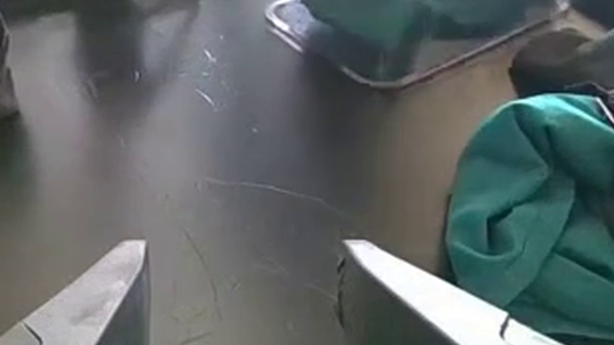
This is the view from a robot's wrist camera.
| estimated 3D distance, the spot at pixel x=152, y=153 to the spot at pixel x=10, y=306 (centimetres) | 13.2 |
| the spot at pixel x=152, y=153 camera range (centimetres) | 39.9 |
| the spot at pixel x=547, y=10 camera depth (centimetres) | 55.7 |
